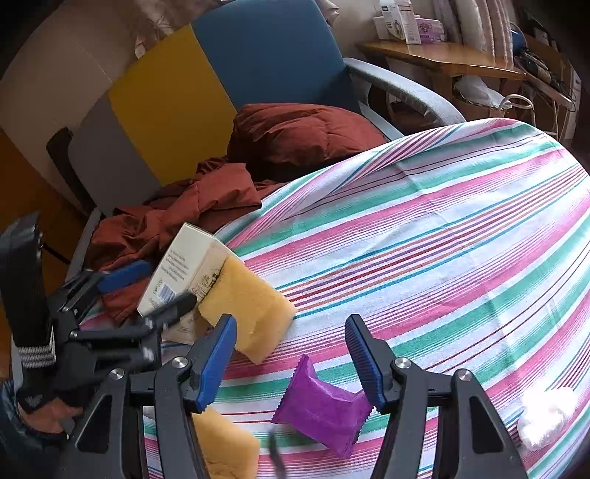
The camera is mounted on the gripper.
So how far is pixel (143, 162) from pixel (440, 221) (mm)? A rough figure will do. 883 millimetres
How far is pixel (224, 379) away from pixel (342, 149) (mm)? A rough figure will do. 350 millimetres
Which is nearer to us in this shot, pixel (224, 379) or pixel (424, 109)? pixel (224, 379)
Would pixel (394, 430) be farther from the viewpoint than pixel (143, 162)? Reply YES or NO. NO
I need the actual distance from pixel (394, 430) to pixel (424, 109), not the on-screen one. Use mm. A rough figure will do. 465 millimetres
